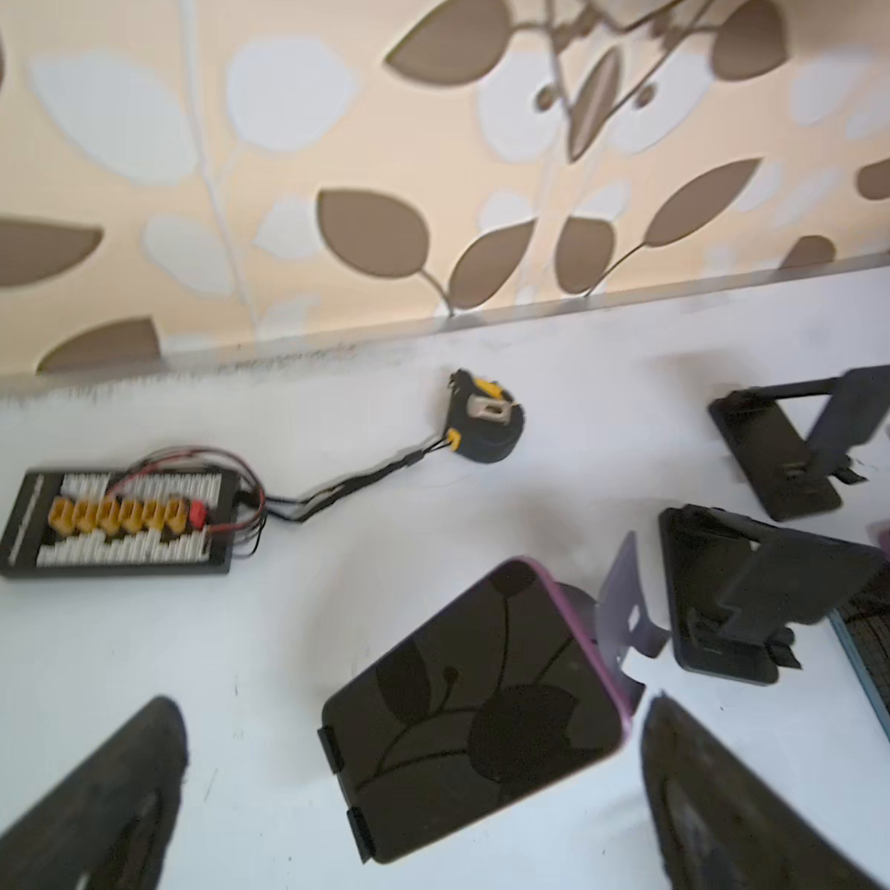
> Which side of the frame must the black charging board at (41,552) be shifted toward so it is in line with the gripper?
right
> Look at the black charging board at (41,552). Is the phone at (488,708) farther from the camera than that, or closer?
closer
> The black charging board at (41,552) is the target. Which way does the black stand at (752,578) have to move in the image to reach it, right or left?
left
> Estimate from the photo: is the tape measure more than 0.5 m from the gripper's fingertips in a straight line? Return a boolean.
false
> The phone is the target. Does the black stand at (752,578) need to go farther from the camera or closer to it to reach it? Answer with one word.
closer
> Keeping the black charging board at (41,552) where it is, which way must the phone be moved to reach it, right or left?
left
